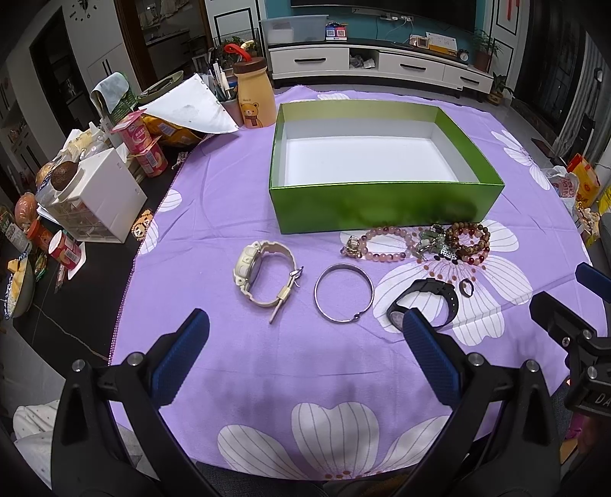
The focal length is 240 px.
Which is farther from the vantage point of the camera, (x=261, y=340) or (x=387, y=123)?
(x=387, y=123)

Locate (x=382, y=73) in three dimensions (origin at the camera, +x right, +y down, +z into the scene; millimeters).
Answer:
(615, -1348, 1451)

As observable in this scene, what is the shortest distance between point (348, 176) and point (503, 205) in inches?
10.50

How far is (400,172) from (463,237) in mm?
132

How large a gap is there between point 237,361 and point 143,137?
385mm

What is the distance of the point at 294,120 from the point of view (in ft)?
1.13

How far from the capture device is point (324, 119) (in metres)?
0.35

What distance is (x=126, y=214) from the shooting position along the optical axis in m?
0.29

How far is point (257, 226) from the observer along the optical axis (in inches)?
10.99

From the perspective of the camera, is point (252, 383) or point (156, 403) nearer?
point (156, 403)

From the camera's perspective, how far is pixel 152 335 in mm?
209

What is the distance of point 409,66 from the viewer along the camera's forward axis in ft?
4.45

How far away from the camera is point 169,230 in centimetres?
28.8

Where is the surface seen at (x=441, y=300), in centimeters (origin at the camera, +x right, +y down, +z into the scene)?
(14.3, 6.1, 21.2)

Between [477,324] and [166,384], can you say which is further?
[477,324]

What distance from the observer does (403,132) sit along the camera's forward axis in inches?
14.21

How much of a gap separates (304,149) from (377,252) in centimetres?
21.1

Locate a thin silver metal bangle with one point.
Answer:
(344,293)
